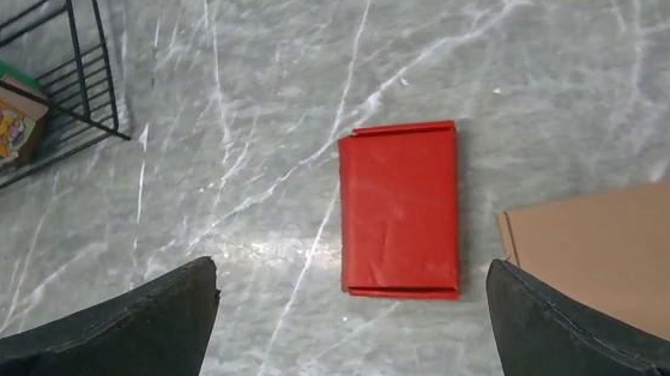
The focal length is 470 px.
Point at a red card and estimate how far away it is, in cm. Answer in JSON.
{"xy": [397, 167], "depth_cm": 35.7}
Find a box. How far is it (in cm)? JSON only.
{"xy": [647, 253], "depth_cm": 28.0}
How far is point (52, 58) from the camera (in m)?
0.512
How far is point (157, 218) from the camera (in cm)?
44.2
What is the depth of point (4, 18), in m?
0.545
